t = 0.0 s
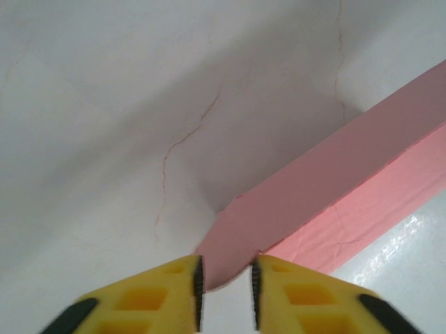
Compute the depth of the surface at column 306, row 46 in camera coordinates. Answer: It's roughly 24cm from the lens.
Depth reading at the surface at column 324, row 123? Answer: 23cm.
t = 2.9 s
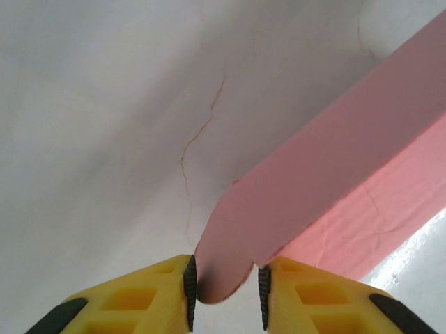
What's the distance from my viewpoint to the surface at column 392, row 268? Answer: The surface at column 392, row 268 sits about 19cm away.
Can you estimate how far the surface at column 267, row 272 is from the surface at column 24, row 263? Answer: I get 22cm.
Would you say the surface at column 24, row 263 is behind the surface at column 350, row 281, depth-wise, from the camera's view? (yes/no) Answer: yes
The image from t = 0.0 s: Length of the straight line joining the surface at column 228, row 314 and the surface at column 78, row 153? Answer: approx 17cm
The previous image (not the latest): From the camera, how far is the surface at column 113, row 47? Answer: That's 23cm.
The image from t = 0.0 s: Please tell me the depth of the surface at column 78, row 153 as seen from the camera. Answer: That's 22cm.
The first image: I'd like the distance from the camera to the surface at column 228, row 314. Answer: About 21cm.
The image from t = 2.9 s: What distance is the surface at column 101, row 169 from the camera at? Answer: I'd say 21cm.
